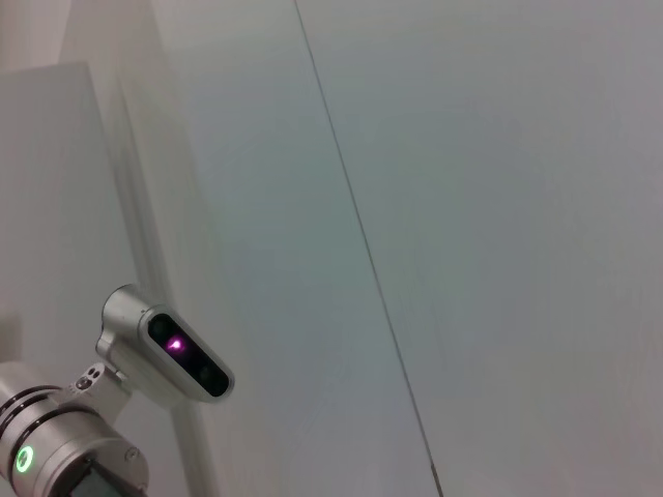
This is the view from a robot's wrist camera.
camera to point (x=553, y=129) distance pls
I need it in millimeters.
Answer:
427mm
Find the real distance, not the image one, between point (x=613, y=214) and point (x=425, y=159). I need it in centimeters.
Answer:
17.4cm
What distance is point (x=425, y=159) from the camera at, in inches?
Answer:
21.0in
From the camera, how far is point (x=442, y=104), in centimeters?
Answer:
50.6cm
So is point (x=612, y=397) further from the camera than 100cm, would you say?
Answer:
Nope
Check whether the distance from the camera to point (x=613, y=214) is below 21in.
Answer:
Yep
